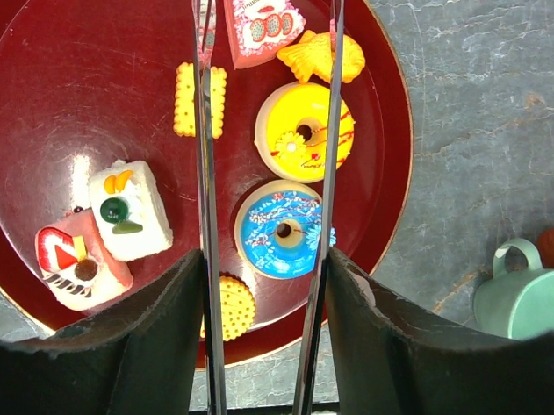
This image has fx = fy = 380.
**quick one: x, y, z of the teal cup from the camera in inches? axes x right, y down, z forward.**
[8.0, 2.7, 11.3]

